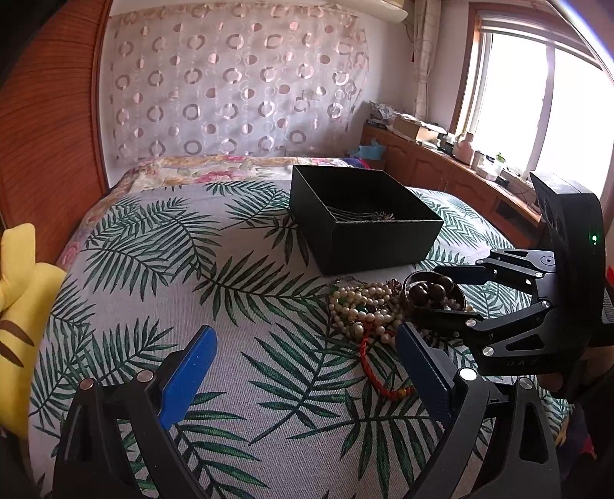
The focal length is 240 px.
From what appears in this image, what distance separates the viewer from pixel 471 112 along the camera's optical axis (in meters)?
1.32

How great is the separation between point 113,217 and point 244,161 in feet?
3.66

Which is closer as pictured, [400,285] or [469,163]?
[400,285]

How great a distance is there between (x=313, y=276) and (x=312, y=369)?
8.6 centimetres

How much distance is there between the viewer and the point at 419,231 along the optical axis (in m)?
0.21

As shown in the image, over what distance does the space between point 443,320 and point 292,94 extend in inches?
82.56

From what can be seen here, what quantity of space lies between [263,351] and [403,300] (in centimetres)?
11.3

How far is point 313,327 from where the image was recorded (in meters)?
0.17

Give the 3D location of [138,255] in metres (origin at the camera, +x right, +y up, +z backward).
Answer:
(-0.170, 0.006, -0.194)

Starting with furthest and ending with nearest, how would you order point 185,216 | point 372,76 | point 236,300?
point 372,76
point 185,216
point 236,300

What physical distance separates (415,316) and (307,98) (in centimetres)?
210.6

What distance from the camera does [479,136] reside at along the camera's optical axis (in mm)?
1359

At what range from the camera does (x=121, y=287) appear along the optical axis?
162 millimetres

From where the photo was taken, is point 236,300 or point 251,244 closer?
point 236,300

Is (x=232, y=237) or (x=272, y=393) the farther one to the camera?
(x=232, y=237)

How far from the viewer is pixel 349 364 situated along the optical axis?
148 millimetres

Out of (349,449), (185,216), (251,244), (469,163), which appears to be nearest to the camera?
(349,449)

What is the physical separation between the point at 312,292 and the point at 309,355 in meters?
0.06

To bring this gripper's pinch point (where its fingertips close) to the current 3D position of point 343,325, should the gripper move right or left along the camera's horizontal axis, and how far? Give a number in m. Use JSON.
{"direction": "right", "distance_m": 0.027}

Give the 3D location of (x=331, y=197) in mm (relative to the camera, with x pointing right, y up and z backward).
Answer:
(31, 80, -288)

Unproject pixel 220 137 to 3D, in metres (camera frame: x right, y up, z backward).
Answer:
(-0.734, 1.048, -1.710)

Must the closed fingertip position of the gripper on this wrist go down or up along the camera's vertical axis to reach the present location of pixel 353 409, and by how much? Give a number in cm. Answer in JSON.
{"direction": "down", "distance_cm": 5.7}

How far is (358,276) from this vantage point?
0.703ft

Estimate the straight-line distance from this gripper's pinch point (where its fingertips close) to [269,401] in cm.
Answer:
5.4

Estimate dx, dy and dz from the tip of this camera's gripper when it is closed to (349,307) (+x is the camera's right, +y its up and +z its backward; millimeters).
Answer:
(33, 0, -43)

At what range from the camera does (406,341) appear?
0.10 m

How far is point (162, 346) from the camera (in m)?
0.13
